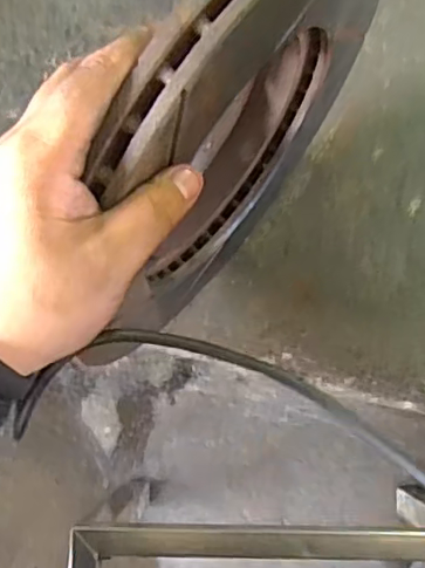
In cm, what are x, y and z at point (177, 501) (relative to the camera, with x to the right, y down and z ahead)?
(-3.5, 21.8, 69.4)

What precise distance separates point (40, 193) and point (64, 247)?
20mm

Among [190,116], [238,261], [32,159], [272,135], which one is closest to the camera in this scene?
[32,159]

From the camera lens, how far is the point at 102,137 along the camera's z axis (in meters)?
0.237

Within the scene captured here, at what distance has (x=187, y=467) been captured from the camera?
696 mm

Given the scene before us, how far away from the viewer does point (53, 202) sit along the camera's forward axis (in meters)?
0.228

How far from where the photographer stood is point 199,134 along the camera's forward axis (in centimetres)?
26.7

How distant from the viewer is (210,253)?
42.2 cm

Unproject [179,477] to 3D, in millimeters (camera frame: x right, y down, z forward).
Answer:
(-33, 193, 695)

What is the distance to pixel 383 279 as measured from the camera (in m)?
0.480

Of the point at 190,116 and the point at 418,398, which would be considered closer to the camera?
the point at 190,116

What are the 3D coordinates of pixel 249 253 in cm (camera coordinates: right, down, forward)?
(2.7, -2.2, 48.7)

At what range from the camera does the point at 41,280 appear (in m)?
0.224

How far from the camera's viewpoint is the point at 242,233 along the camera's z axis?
486mm

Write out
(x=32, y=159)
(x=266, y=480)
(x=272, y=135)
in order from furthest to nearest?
1. (x=266, y=480)
2. (x=272, y=135)
3. (x=32, y=159)

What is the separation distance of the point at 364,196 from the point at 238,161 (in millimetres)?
113

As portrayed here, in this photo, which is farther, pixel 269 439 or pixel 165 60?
pixel 269 439

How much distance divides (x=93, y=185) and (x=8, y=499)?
0.545m

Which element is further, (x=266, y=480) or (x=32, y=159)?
(x=266, y=480)

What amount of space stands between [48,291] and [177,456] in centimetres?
50.2

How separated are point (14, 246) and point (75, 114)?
4.9 cm

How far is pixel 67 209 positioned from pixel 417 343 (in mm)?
313

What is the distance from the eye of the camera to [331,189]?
48.9 cm
